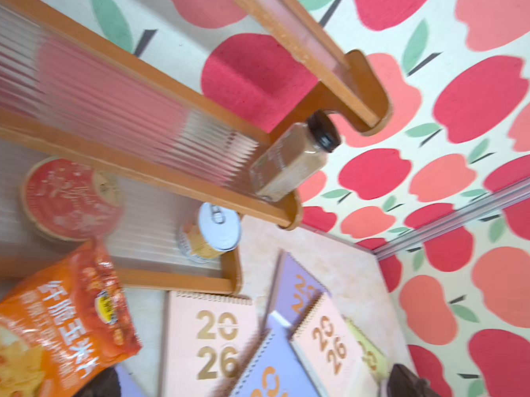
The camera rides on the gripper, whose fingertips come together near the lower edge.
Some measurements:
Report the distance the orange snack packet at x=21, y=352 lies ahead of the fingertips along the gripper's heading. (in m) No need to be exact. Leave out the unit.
0.08

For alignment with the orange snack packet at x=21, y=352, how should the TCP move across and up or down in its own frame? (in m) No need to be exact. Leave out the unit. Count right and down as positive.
-0.18, 0.09

